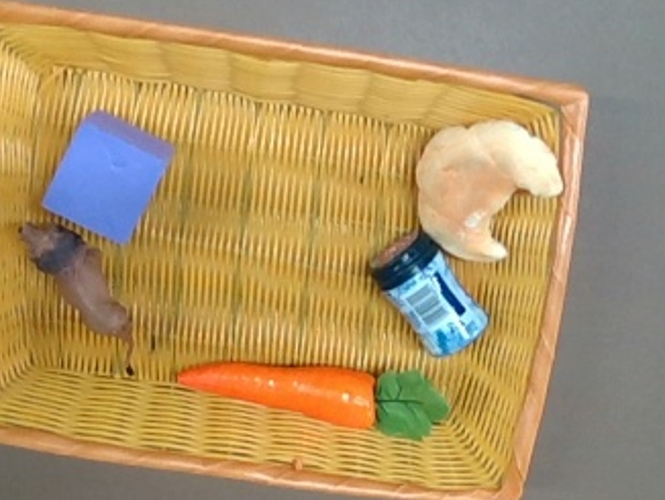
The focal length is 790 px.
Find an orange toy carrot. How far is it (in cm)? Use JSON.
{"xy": [335, 396], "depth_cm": 55.1}
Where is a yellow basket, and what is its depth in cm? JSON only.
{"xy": [298, 141], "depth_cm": 54.9}
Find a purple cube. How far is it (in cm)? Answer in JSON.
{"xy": [113, 166], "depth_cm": 49.2}
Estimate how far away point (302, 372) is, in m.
0.562
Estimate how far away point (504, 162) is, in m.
0.491
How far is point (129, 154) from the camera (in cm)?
49.0
